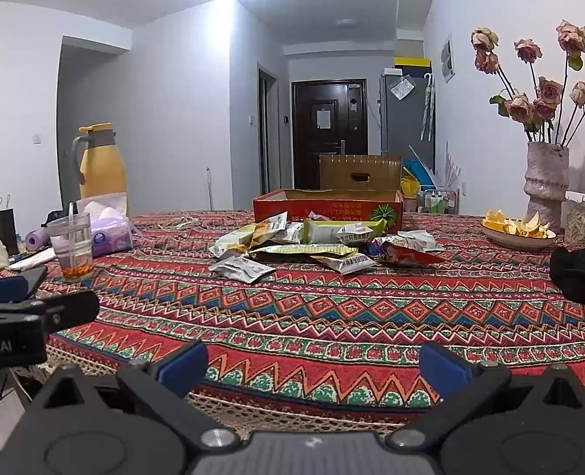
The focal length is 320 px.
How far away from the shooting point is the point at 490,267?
442mm

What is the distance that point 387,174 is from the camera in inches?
57.47

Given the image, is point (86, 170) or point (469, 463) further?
point (86, 170)

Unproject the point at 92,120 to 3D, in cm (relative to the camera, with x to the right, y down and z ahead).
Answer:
(-255.2, -153.6, 337.4)

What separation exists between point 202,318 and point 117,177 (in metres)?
0.62

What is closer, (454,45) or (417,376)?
(417,376)

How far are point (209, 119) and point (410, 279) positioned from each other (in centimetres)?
305.8

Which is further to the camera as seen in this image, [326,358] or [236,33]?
[236,33]

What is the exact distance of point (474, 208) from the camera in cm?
170.9

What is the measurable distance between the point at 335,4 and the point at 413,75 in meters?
1.27

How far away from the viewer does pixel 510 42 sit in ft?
3.10

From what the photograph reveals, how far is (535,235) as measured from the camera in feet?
1.63

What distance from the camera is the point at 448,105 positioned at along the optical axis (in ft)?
7.52

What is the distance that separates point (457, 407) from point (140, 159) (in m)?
3.82

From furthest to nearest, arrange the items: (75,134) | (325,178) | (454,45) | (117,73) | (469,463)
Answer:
(75,134) > (117,73) > (454,45) > (325,178) > (469,463)

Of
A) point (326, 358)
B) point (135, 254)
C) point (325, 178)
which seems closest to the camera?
point (326, 358)

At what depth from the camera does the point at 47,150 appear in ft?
7.36

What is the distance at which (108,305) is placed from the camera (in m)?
0.38

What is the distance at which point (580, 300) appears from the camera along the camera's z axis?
0.29 m

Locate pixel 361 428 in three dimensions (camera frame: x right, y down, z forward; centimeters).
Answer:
(4.6, 13.3, 19.4)

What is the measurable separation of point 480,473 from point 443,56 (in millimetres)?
2936

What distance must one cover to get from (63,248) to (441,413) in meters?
0.58

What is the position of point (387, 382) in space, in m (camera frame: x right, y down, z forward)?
(0.071, 0.109, 0.221)
